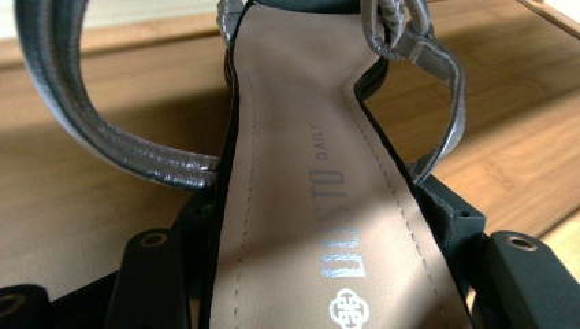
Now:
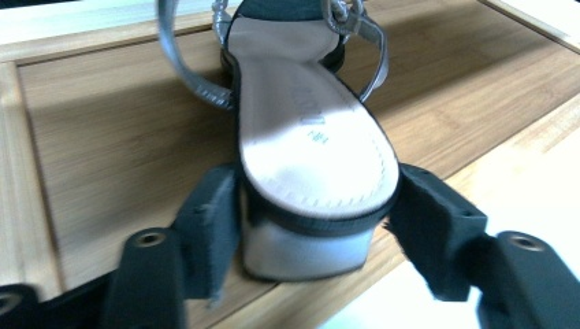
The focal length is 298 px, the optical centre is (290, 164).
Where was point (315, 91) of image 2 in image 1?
[337, 153]
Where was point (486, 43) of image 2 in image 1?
[547, 69]
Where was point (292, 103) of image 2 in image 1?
[303, 175]
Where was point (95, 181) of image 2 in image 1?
[41, 247]
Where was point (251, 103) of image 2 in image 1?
[246, 171]
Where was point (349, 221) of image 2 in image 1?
out of view
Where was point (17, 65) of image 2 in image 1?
out of view
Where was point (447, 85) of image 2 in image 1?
[500, 126]
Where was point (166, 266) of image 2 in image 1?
on the gripper
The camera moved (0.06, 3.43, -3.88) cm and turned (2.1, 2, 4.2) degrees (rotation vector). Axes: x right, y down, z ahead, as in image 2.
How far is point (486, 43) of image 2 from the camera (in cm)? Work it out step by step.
In image 1: (547, 69)
Lens distortion: small
Corrected for the turn = (547, 69) rotated by (-2.1, -2, -4.2) degrees = (520, 66)
Shift in x = 520 - 486 = 34 px
Pixels from centre = 520 - 290 = 230 px
Depth = (focal length × move right - pixels from centre × move ahead) / shift = (298 × 0.06 - 230 × (-3.88)) / 34 = (17.88 - (-892.4)) / 34 = 910.28 / 34 = 26.8 cm
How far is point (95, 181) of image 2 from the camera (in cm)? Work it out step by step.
In image 1: (41, 247)
Lens distortion: small
Corrected for the turn = (41, 247) rotated by (-2.1, -2, -4.2) degrees = (27, 281)
Shift in y = 281 - 181 = 100 px
Pixels from centre = 281 - 164 = 117 px
Depth = (focal length × move down - pixels from centre × move ahead) / shift = (298 × 3.43 - 117 × (-3.88)) / 100 = (1022.14 - (-453.96)) / 100 = 1476.1 / 100 = 14.8 cm
